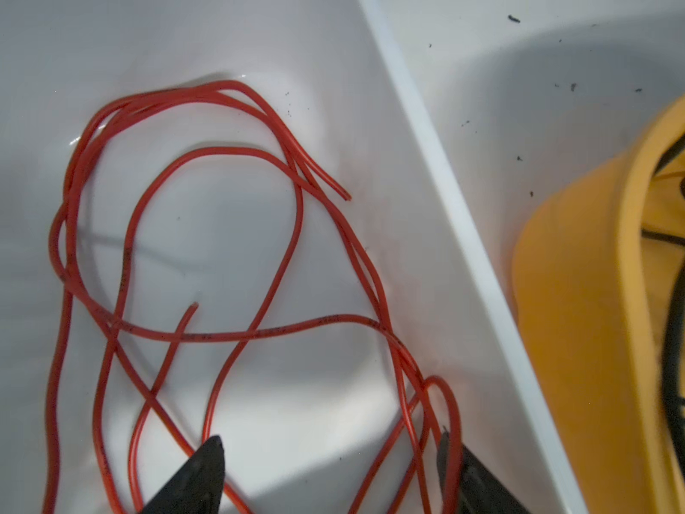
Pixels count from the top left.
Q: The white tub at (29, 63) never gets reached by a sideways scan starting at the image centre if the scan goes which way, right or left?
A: right
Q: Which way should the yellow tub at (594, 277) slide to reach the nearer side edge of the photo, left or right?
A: right
